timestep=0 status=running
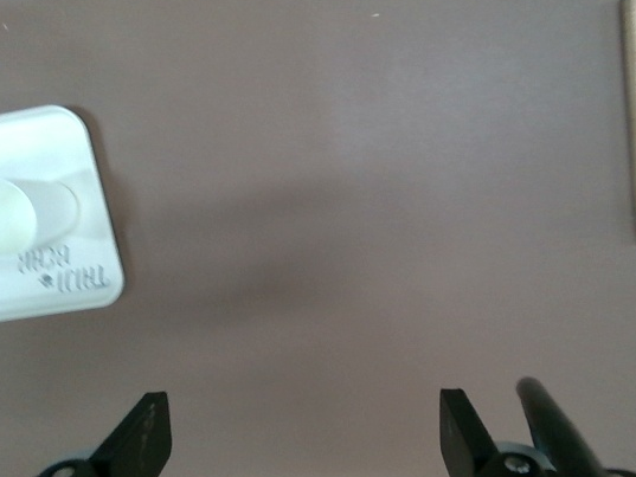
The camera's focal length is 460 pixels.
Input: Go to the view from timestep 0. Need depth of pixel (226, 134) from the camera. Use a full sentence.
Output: Looking through the camera, pixel (226, 134) is about 18.8 inches away.
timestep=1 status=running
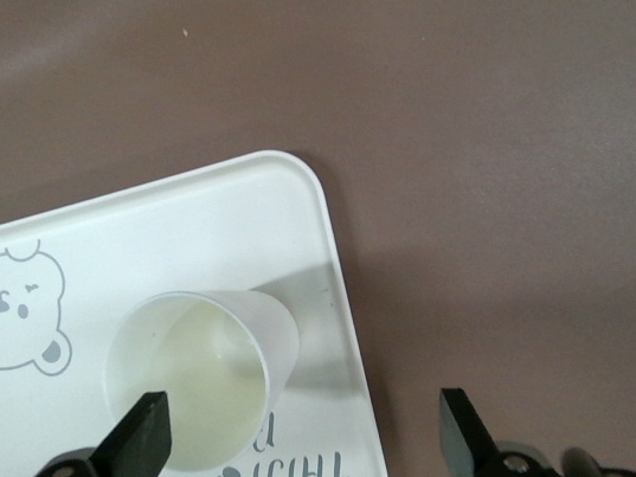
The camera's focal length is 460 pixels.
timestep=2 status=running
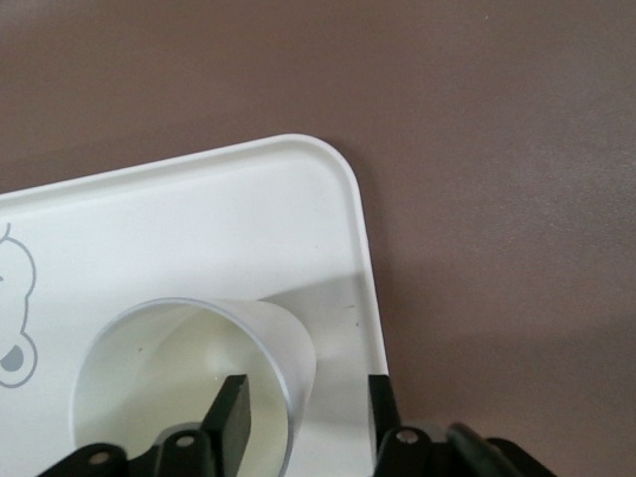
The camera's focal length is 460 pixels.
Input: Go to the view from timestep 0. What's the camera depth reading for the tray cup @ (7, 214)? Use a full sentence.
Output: The tray cup @ (7, 214) sits 18.3 inches from the camera.
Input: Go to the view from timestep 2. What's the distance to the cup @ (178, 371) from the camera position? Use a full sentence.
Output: From where the picture was taken, the cup @ (178, 371) is about 8.0 inches away.
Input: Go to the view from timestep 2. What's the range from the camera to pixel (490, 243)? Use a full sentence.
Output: Pixel (490, 243) lies at roughly 8.2 inches from the camera.
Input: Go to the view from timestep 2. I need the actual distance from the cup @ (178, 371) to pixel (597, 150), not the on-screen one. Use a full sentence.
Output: The segment joining the cup @ (178, 371) and pixel (597, 150) has a length of 8.3 inches.
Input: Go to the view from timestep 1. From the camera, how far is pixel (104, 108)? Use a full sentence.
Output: Pixel (104, 108) has a depth from the camera of 11.7 inches.
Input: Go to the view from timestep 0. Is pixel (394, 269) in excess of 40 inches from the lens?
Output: no
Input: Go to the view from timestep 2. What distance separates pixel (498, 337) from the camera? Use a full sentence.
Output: Pixel (498, 337) lies at roughly 8.2 inches from the camera.
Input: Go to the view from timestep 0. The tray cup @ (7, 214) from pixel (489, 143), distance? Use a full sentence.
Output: distance from the tray cup @ (7, 214) to pixel (489, 143) is roughly 19.2 inches
